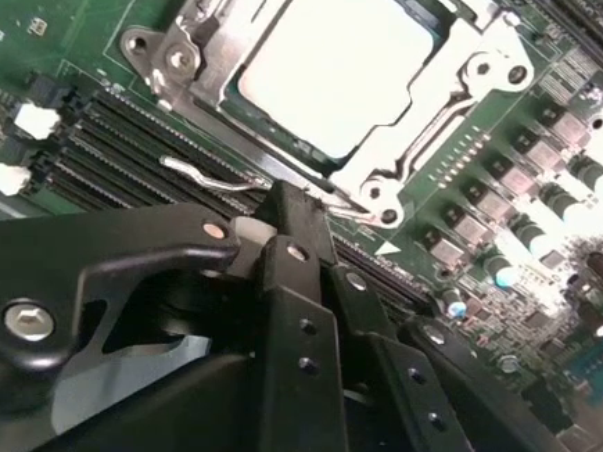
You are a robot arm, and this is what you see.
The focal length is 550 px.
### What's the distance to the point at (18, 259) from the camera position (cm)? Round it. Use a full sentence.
The point at (18, 259) is at a depth of 8 cm.

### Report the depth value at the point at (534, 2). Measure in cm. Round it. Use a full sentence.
Seen from the camera, the point at (534, 2) lies at a depth of 16 cm.

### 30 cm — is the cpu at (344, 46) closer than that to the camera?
Yes

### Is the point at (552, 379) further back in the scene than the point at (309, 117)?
Yes

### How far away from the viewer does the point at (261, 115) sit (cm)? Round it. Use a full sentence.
In this image, the depth of the point at (261, 115) is roughly 16 cm.

